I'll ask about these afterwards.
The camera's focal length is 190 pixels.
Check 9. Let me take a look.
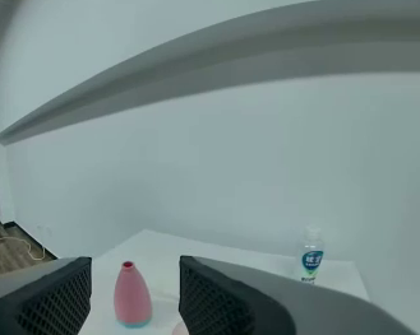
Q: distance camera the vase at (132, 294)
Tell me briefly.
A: About 12.9 in from the camera.
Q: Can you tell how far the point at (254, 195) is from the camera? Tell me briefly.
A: Around 28.1 in.
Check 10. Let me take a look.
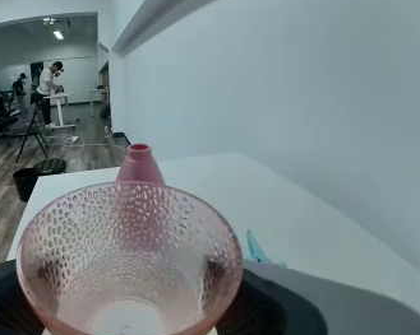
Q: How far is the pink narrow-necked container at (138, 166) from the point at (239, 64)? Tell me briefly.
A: approx 25.5 in
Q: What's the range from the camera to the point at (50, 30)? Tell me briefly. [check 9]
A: The camera is 31.7 in from the point at (50, 30).
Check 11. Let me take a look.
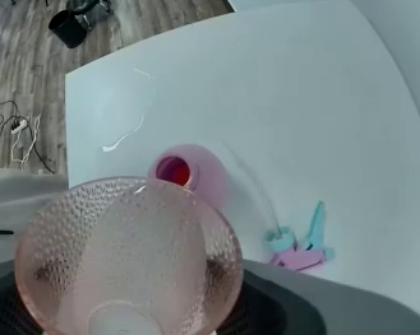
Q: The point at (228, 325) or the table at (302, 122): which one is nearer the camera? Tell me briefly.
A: Should be the point at (228, 325).
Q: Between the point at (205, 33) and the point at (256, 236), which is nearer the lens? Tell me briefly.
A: Closer: the point at (256, 236)
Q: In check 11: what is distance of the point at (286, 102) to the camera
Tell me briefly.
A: Roughly 11.3 in.
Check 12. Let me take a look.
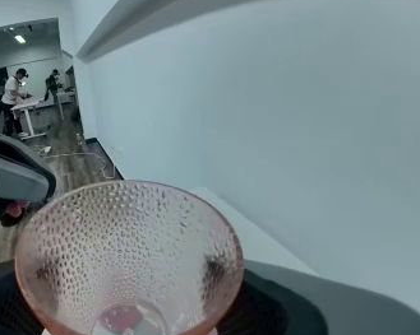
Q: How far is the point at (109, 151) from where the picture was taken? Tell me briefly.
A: Around 92.3 in.
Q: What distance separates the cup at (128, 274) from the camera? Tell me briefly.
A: Its depth is about 3.7 in.
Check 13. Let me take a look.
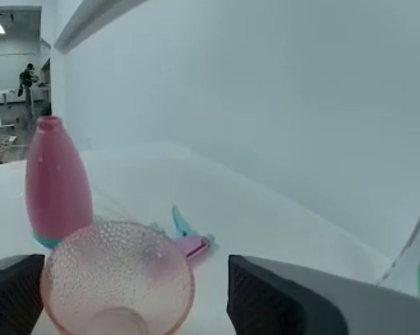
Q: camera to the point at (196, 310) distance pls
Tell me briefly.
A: Close to 7.1 in.
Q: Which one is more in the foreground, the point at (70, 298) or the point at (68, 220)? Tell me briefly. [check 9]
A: The point at (70, 298) sits closer.
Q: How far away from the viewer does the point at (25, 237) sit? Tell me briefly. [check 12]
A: Estimated at 1.8 in.
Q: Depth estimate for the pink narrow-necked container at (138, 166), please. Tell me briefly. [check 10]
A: I'd say 7.6 in.
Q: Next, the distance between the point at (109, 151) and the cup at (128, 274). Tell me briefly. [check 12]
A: I'd say 102.5 in.
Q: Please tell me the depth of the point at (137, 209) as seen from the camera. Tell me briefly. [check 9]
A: 36.1 in, roughly.
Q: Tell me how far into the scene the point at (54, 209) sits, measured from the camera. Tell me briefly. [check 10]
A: Roughly 2.4 in from the viewpoint.
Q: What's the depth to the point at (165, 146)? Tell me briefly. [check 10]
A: Its depth is about 57.4 in.
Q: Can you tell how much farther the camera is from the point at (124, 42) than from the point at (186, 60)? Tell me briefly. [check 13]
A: The gap is 10.0 in.
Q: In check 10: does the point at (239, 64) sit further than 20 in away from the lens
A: Yes.
